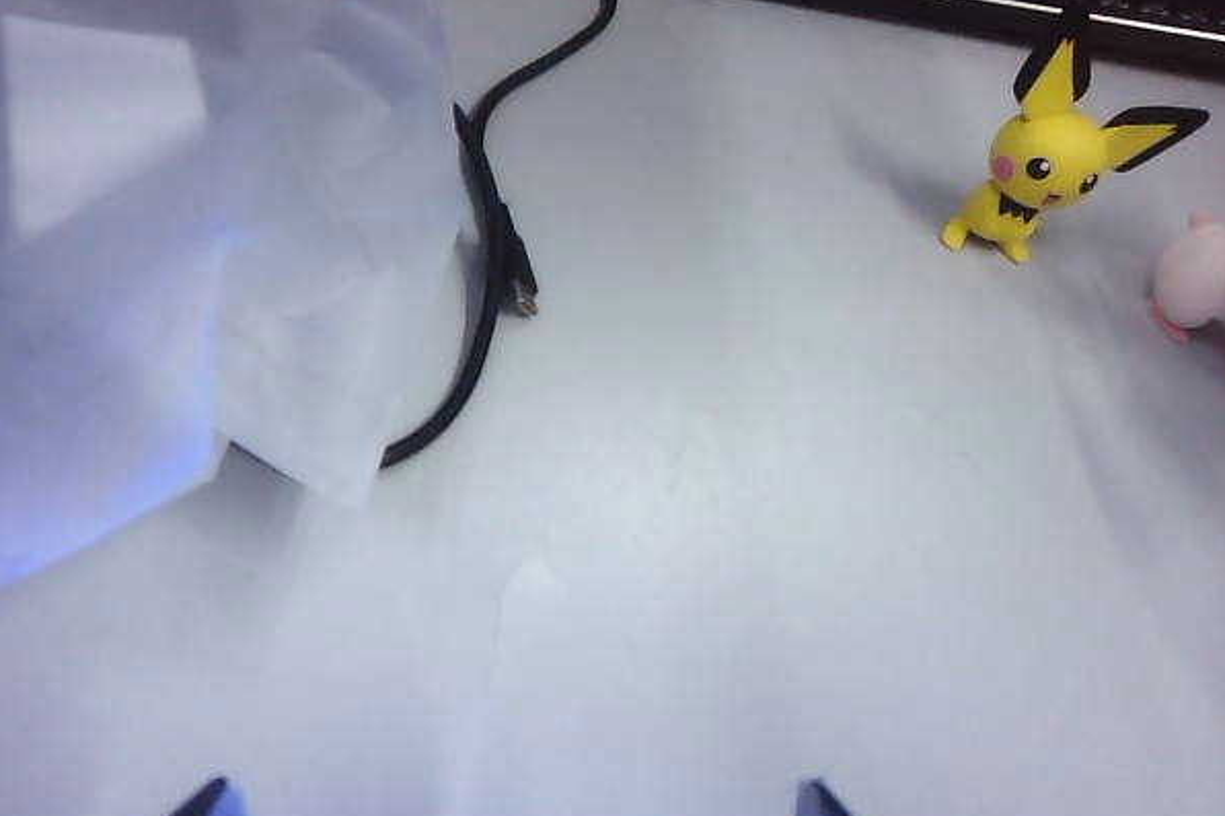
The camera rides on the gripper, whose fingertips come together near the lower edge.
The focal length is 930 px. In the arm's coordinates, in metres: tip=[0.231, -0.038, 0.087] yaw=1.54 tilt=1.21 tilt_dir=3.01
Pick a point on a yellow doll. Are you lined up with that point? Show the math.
Yellow doll: at (1051, 153)
Where the gripper would land if it went straight down: below the picture
Offset right in the picture ≈ 0.149 m
Offset up in the picture ≈ 0.208 m
Picture right, in the arm's axes = (cos(yaw), sin(yaw)) = (cos(1.54), sin(1.54)) = (0.031, 1.000)
Picture up, in the arm's axes = (-sin(yaw), cos(yaw)) = (-1.000, 0.031)
Move = offset right · picture right + offset up · picture up = 0.149 · (0.031, 1.000) + 0.208 · (-1.000, 0.031) = (-0.203, 0.155) m
New position = tip + move = (0.231, -0.038) + (-0.203, 0.155) = (0.028, 0.117) m
Length of the move = √((-0.203)² + 0.155²) = 0.255 m
Lined up (within 0.02 m)? 0.255 ≥ 0.02, so no
